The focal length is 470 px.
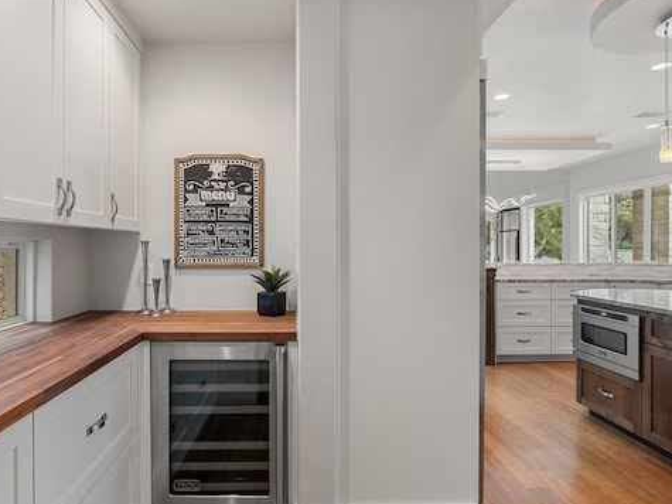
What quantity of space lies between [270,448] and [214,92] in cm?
196

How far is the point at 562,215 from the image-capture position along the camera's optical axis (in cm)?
819

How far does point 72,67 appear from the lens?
1.79 meters

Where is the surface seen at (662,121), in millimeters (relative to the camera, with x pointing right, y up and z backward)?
(3558, 1434, -5429)

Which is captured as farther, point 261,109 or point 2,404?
point 261,109

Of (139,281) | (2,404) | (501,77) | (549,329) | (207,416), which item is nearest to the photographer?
(2,404)

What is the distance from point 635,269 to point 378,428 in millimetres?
5399

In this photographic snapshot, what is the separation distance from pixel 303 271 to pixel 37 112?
1.14 m

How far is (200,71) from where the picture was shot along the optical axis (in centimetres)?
268

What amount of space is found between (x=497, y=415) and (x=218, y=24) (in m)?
3.30

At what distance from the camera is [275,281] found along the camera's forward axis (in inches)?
101

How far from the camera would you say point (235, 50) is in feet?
8.88

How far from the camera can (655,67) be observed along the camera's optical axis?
12.4 ft

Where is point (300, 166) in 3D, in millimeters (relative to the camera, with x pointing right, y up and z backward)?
(-152, 359, -1958)

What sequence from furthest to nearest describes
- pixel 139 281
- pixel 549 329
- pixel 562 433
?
pixel 549 329
pixel 562 433
pixel 139 281

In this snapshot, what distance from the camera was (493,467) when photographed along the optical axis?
9.17 feet

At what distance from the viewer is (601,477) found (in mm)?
2722

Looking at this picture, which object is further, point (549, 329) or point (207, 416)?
point (549, 329)

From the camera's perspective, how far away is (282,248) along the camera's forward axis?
9.06 feet

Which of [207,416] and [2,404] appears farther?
[207,416]

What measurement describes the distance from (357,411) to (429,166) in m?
1.12

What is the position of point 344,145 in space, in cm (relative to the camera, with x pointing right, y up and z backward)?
(3, 46, -204)

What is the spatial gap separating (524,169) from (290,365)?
22.7 ft
